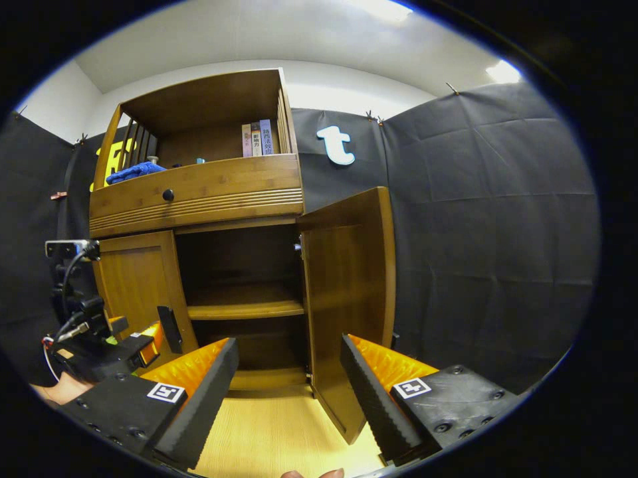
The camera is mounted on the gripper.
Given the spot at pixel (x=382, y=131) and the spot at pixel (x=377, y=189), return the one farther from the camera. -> The spot at pixel (x=382, y=131).
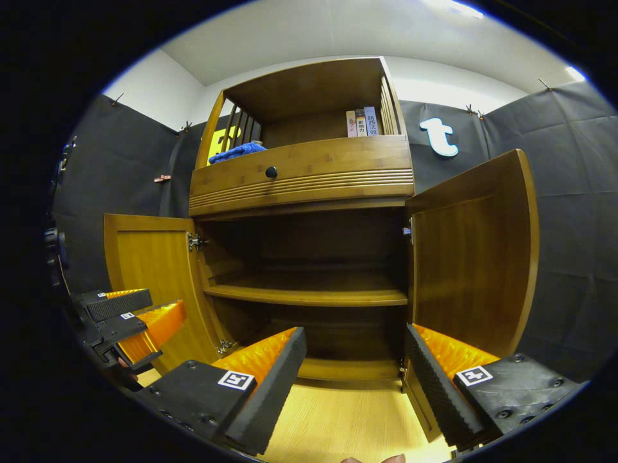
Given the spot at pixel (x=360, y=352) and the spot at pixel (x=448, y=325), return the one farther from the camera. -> The spot at pixel (x=360, y=352).
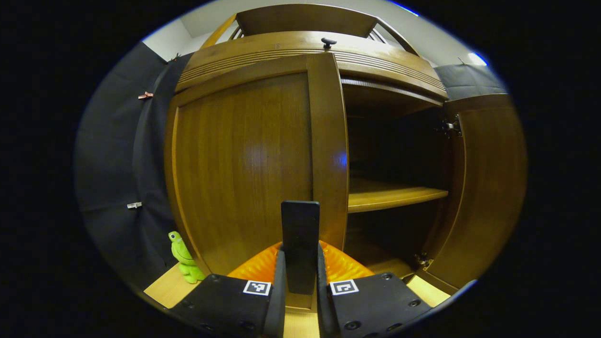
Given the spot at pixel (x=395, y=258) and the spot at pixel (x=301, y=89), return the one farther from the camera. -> The spot at pixel (x=395, y=258).
